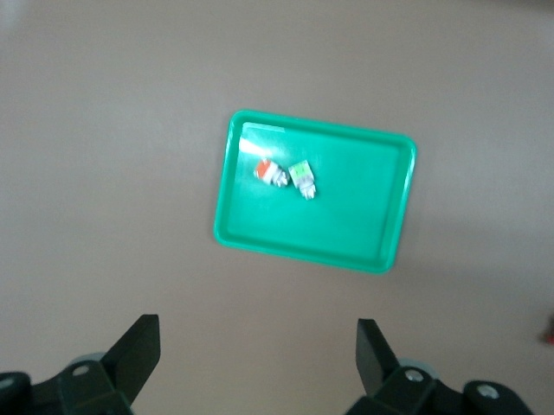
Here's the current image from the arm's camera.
Along the camera's viewing axis, the spot at pixel (190,237) is 0.656 m out.
Seen from the camera, the spot at pixel (88,141) lies at a depth of 0.647 m.
The spot at pixel (465,306) sits 0.637 m from the camera.
The spot at pixel (257,392) is at a depth of 0.681 m.
Measured from the camera, the spot at pixel (396,79) is 0.600 m away.
From the lens, the spot at pixel (421,256) is about 0.633 m away.
The vector from the spot at pixel (88,141) to the spot at pixel (465,306) has a length of 0.793 m.
Seen from the camera, the spot at pixel (92,141) lies at a depth of 0.646 m.
